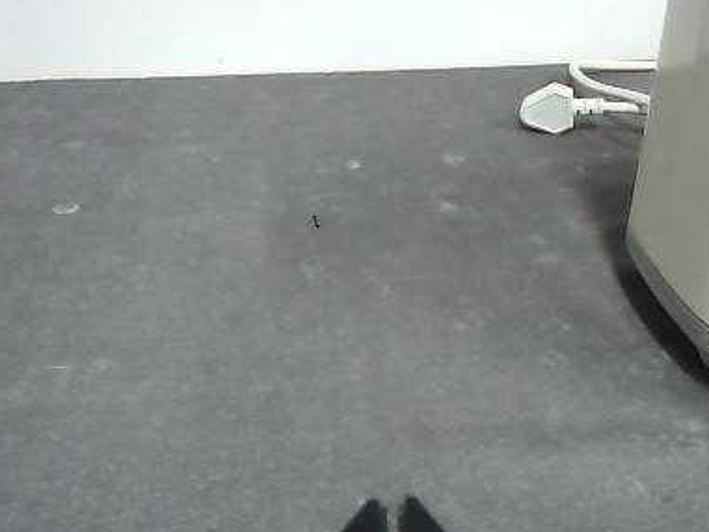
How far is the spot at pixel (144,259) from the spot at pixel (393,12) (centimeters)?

Approx. 37.0 cm.

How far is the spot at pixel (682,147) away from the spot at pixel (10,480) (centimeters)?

Approx. 28.7 cm.

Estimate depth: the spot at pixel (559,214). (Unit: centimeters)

Approx. 48.8 cm.

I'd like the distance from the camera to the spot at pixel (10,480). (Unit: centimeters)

Approx. 30.4 cm.

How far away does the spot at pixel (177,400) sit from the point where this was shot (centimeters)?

Approx. 34.3 cm.

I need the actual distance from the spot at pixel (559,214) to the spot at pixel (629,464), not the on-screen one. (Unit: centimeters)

Approx. 21.3 cm.

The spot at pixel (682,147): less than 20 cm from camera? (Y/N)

N.

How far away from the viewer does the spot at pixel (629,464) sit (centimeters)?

Approx. 30.2 cm.

